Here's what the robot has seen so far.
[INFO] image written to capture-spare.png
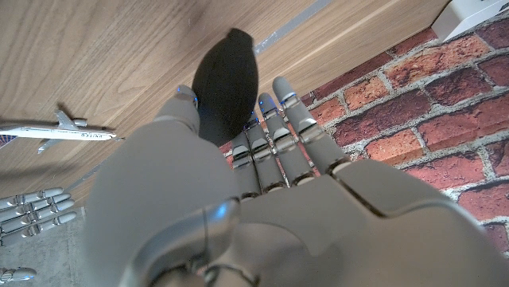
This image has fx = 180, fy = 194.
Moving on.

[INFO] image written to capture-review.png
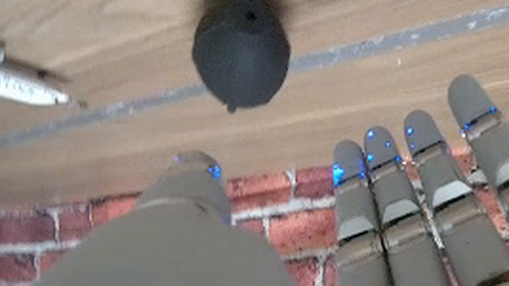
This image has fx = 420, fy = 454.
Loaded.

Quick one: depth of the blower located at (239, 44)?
246 millimetres
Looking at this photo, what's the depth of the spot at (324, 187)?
584 millimetres
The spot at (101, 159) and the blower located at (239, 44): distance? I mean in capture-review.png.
401 millimetres
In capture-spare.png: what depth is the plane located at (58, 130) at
267 millimetres
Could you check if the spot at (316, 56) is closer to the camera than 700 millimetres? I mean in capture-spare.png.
yep
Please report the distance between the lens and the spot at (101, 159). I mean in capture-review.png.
600 millimetres
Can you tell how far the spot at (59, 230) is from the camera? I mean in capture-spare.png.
701 millimetres
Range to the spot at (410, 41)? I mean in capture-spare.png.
409 millimetres
